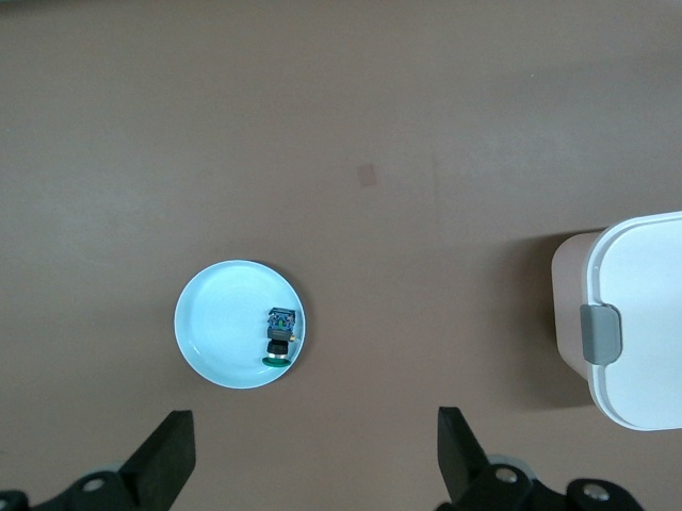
(1) Tell me how far it is between the spot at pixel (227, 197) and the spot at pixel (222, 235). Answer in millimeters.
Solution: roughly 55 millimeters
(2) What's the depth to the spot at pixel (23, 261) in millimeters?
Solution: 596 millimeters from the camera.
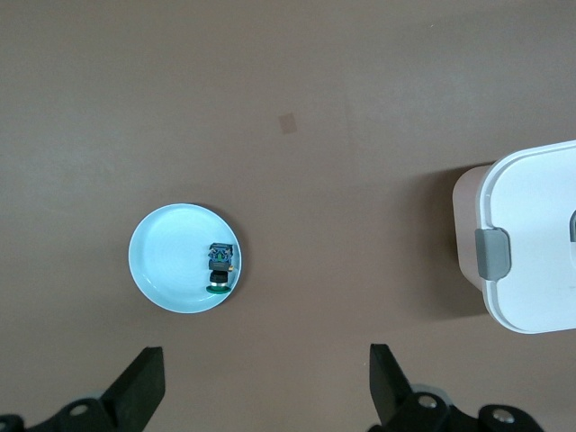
(3) Tell me how far it is between the spot at pixel (243, 413) and the spot at pixel (179, 365). Answer in millimeters.
Solution: roughly 145 millimeters
(4) What's the depth to the spot at pixel (241, 282) in millimeters?
Solution: 592 millimeters from the camera.
